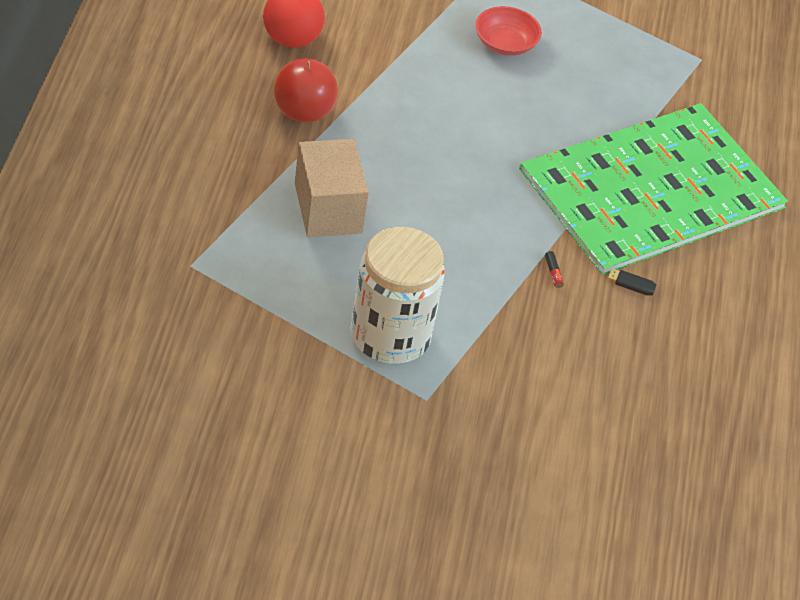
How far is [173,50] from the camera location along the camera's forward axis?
211.3 cm

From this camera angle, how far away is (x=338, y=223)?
6.373ft

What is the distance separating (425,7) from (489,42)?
9.5 centimetres

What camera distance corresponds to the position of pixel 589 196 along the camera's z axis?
2.025 meters

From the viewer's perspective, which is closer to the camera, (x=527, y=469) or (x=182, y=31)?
(x=527, y=469)

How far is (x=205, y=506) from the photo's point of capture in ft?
5.638

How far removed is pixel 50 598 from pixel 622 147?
0.837 metres

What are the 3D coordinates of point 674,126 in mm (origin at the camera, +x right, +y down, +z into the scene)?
(314, -198, 2114)

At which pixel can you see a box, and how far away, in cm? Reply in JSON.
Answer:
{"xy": [331, 187], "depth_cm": 191.3}

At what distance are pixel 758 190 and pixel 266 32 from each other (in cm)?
59.3

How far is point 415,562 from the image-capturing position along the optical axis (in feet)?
5.597

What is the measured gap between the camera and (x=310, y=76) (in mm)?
2018

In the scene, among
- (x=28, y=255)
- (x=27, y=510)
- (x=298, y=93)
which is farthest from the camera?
(x=298, y=93)

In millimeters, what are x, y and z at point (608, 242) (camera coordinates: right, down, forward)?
(224, -62, 1983)

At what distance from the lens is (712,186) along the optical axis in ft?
6.750

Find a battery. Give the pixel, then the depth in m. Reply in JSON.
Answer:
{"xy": [554, 269], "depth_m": 1.949}

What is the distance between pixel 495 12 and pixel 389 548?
2.482ft

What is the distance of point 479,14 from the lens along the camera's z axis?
2.216 meters

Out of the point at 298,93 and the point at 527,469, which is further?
the point at 298,93
